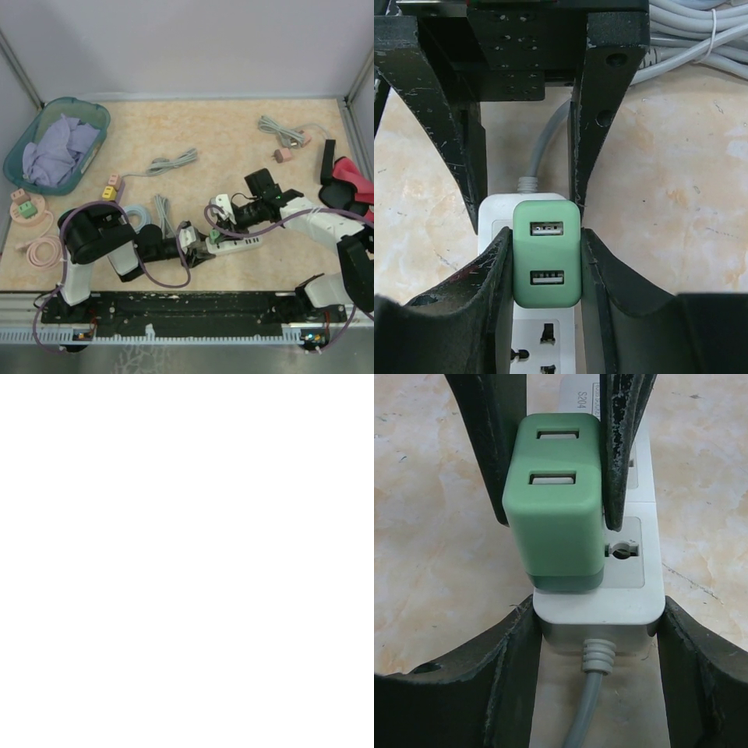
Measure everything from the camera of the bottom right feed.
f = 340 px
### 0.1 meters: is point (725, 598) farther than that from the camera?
Yes

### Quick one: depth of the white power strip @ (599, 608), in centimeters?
12 centimeters

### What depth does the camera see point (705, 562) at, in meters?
0.17 meters

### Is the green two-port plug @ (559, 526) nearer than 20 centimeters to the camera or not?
Yes

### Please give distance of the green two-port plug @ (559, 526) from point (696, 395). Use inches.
9 inches

